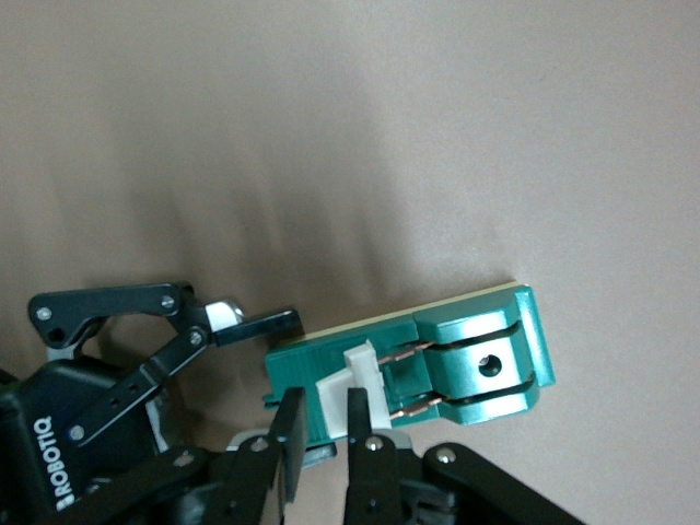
Input: Estimate the true distance between point (372,242) and point (595,419). No need to be exact.
Output: The direct distance between point (372,242) and point (595,419) works out to 5 inches.
Input: How much more distant than point (427,397) is point (595,419)? No need to be exact.
Output: How much farther point (595,419) is than point (427,397) from the camera: 1 inch.
Input: Is point (372,242) less than 10 inches from the camera? Reply YES or NO.
Output: YES
